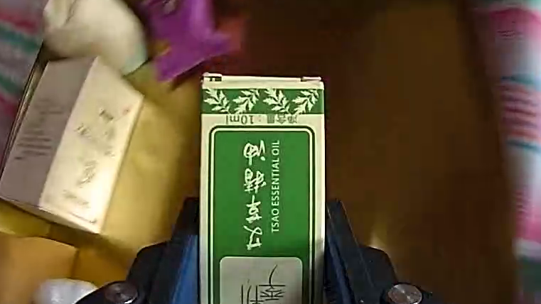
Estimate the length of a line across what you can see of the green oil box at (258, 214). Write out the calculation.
Actual size ≈ 2.9 cm
Endpoints: (201, 214), (323, 216)
Size in the image = sqrt((323 - 201)^2 + (216 - 214)^2) = 122 px
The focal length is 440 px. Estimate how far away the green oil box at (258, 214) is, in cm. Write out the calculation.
Distance from the camera = focal length * actual size / size in the image = 440 * 2.9 / 122 = 10.5 cm
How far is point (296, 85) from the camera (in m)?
0.110
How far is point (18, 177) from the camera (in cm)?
22.4
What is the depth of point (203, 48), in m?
0.262
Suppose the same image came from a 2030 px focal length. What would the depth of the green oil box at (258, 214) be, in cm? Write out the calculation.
Distance from the camera = focal length * actual size / size in the image = 2030 * 2.9 / 122 = 48.3 cm
